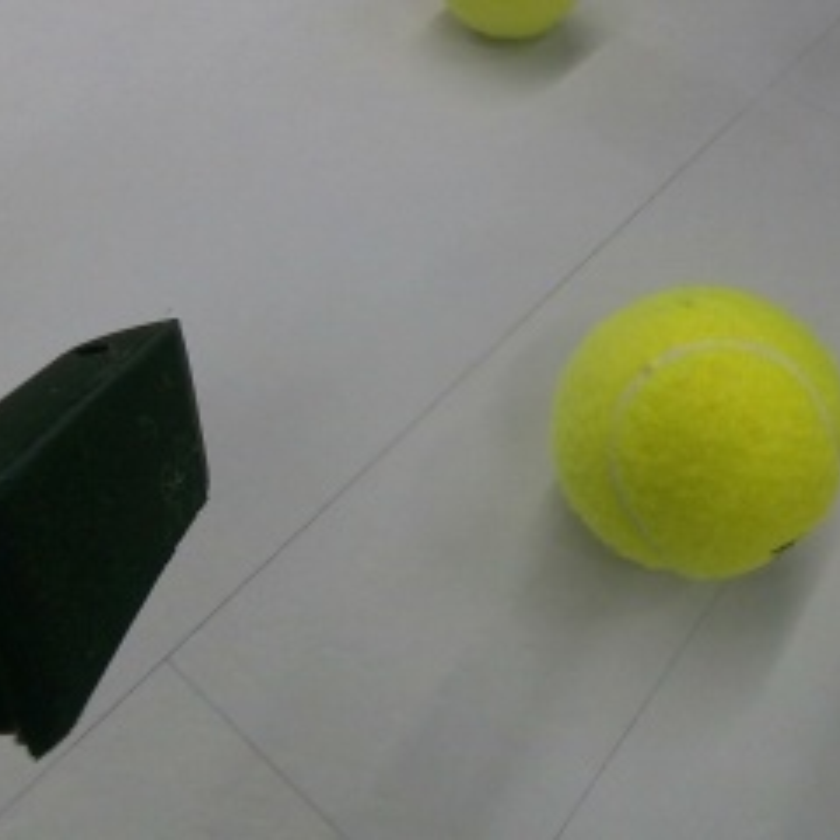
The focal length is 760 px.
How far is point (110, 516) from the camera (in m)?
0.076
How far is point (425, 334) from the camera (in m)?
0.230
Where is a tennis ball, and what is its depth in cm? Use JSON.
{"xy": [701, 400], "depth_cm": 14.7}
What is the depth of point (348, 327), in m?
0.229
